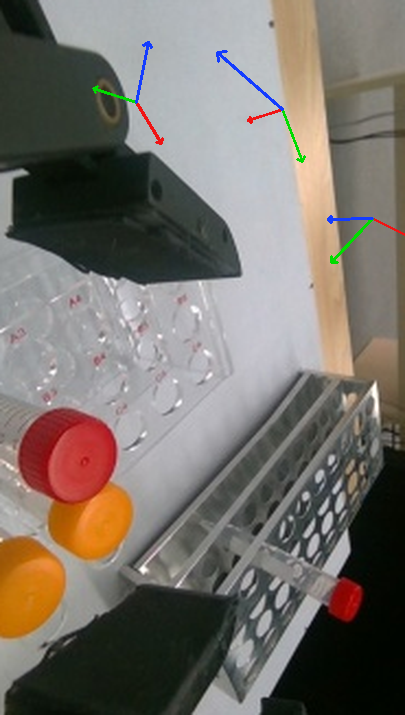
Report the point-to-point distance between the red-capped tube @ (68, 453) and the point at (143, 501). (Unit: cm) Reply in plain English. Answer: The straight-line distance between the red-capped tube @ (68, 453) and the point at (143, 501) is 21.7 cm.
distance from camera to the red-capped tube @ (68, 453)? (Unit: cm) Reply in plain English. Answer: The camera is separated from the red-capped tube @ (68, 453) by 10.5 cm.
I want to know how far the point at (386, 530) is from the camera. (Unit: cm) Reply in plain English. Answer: The depth of the point at (386, 530) is 137.7 cm.
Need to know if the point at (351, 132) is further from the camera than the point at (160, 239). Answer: yes
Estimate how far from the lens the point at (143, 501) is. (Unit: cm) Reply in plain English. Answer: The point at (143, 501) lies at roughly 30.8 cm from the camera.
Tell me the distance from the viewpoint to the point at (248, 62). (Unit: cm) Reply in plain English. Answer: Along the camera's viewing axis, the point at (248, 62) is 32.8 cm out.
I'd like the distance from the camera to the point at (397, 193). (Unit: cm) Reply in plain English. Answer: The point at (397, 193) has a depth from the camera of 148.6 cm.
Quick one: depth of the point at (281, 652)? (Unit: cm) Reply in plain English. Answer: From where the picture was taken, the point at (281, 652) is about 50.8 cm away.
